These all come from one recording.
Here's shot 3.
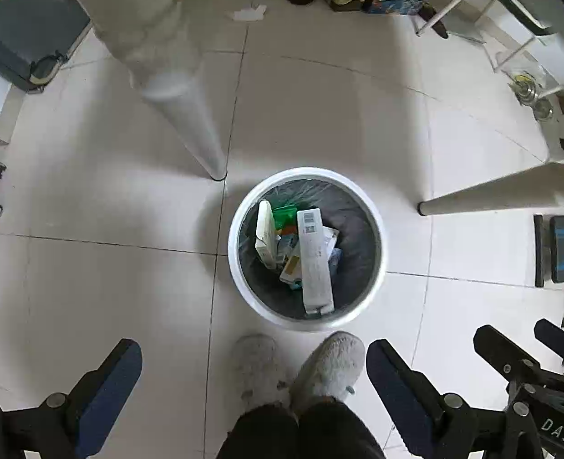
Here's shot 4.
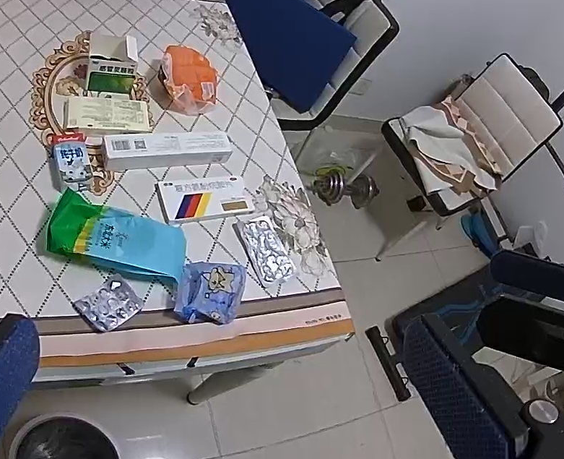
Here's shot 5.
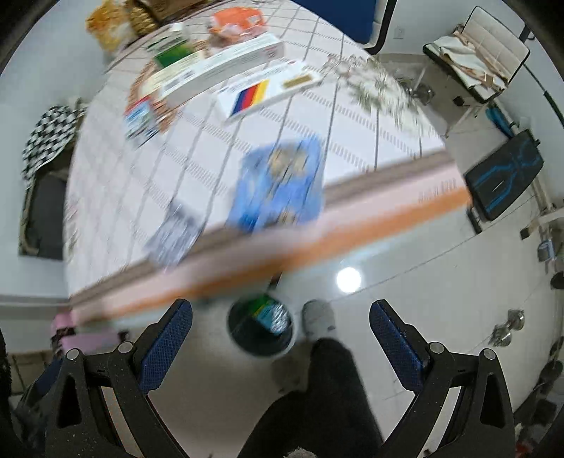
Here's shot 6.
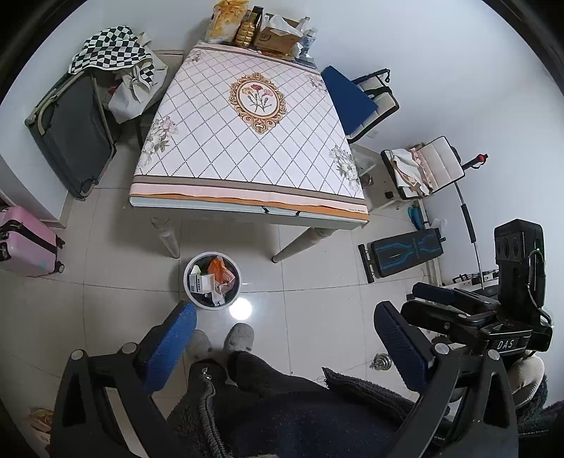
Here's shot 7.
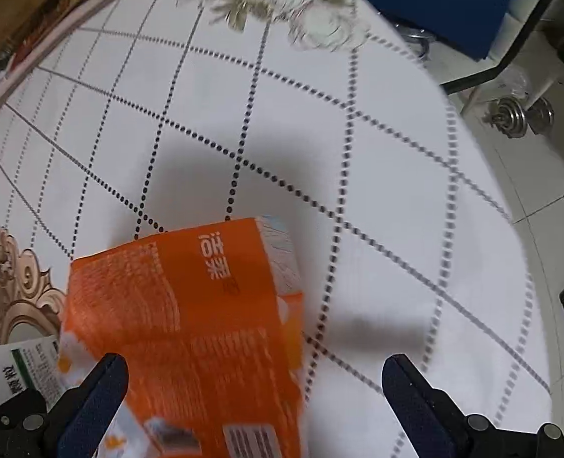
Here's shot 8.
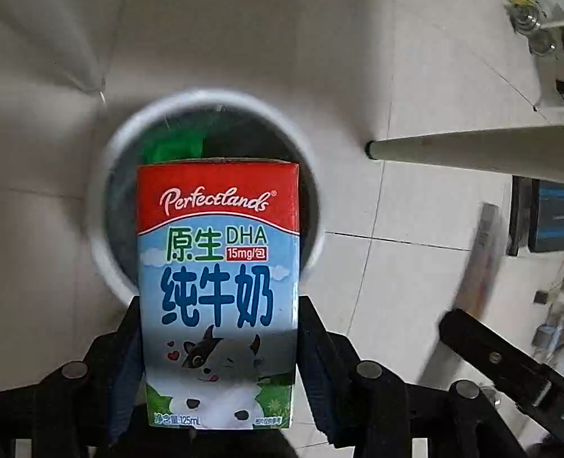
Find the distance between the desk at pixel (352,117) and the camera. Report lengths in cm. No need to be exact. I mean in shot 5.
25 centimeters
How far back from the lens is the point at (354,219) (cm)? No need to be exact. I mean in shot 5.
23 centimeters
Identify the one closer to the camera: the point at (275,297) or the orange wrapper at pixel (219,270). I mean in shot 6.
the orange wrapper at pixel (219,270)
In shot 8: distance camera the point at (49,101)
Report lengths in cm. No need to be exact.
33 centimeters
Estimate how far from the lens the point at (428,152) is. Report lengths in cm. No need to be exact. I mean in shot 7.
16 centimeters
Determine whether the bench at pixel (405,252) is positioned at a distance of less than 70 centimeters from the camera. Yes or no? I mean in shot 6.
no
